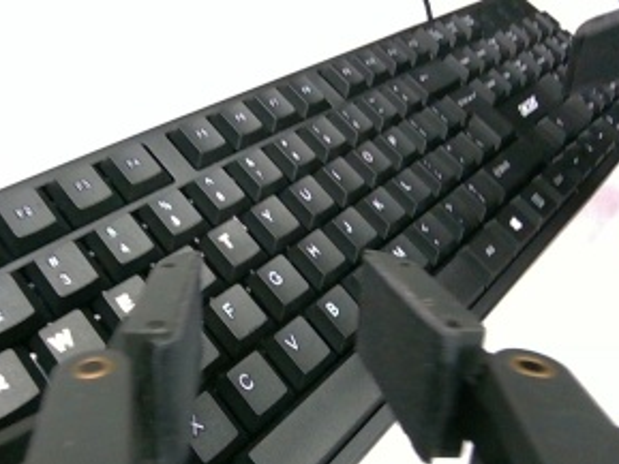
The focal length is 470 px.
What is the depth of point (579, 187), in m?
0.225
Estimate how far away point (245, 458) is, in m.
0.120
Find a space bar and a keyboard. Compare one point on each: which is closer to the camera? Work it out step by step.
Space bar: at (328, 418), depth ~ 13.1 cm
Keyboard: at (418, 152), depth ~ 20.1 cm
Comparison: 13.1 < 20.1
Closer: space bar
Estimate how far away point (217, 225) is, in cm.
15.4
